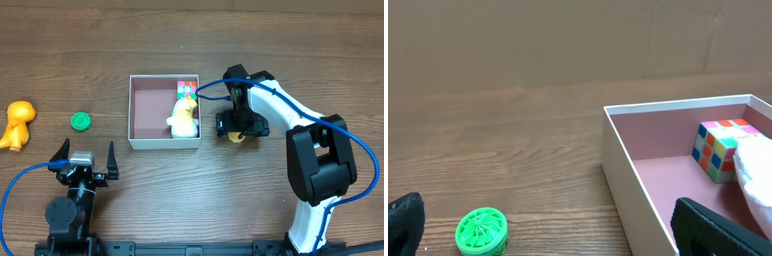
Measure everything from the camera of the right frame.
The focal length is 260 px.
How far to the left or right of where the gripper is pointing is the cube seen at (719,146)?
It comes to 8.0 in right.
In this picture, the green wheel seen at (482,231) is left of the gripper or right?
Left, no doubt.
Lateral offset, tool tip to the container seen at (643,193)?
2.9 in right to line up with the container seen at (643,193).
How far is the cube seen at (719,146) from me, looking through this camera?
The cube seen at (719,146) sits about 11.8 in away.
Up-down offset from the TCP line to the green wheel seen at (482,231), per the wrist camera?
Nudge it 5.6 in down.
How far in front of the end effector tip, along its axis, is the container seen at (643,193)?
Roughly 3.2 in ahead of the tips.
